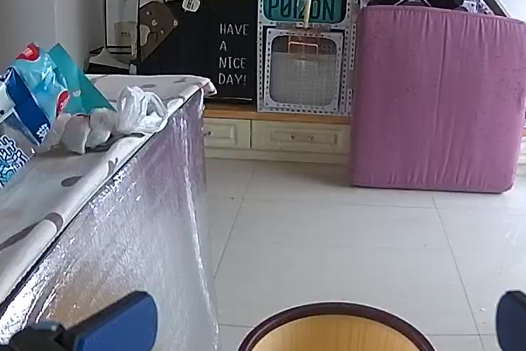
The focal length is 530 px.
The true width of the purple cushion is 73 centimetres.
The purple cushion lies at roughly 212 centimetres from the camera.
